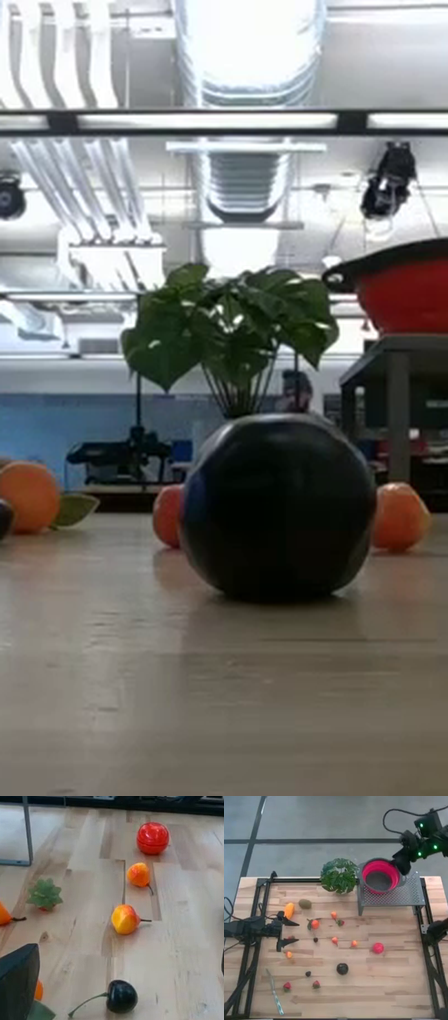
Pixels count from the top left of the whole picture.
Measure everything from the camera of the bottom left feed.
Q: The spot at (x=192, y=873) is further than the small dark cherry at (x=123, y=996) by how much?
A: About 0.212 metres.
Q: Checking: how far is the spot at (x=44, y=968) from my camera right now?
A: About 0.256 metres.
Q: Say how far the spot at (x=142, y=919) is from the small dark cherry at (x=123, y=996).
A: About 0.126 metres.
Q: What's the depth to the spot at (x=52, y=863)?
A: About 0.426 metres.
Q: How far off is the spot at (x=17, y=875) from whoever took this picture?
A: About 0.394 metres.
